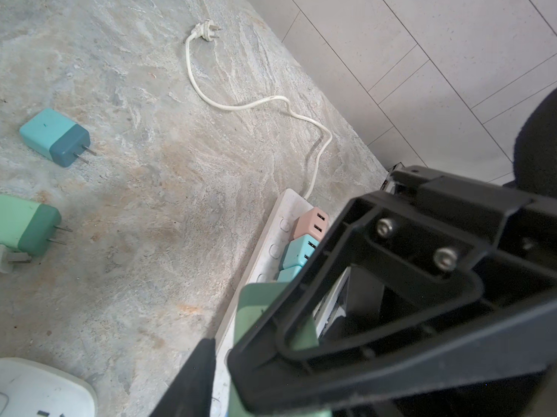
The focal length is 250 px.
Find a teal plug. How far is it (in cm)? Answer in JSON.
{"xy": [53, 137], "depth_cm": 25.8}
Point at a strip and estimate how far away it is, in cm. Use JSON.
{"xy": [281, 221], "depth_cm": 35.2}
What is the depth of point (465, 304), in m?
0.062
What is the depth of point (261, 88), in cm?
48.4
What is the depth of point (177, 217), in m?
0.316
